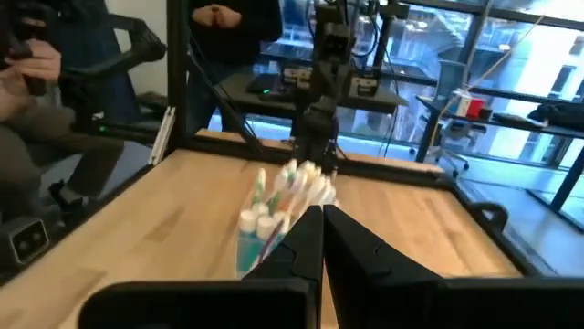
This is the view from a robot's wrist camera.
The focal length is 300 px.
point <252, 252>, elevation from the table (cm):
7.2
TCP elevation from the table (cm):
26.1
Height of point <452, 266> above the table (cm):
0.0
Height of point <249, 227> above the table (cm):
8.7
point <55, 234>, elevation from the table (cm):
1.5
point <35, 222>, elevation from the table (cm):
5.4
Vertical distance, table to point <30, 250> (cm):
2.5
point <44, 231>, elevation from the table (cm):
3.5
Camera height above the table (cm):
32.2
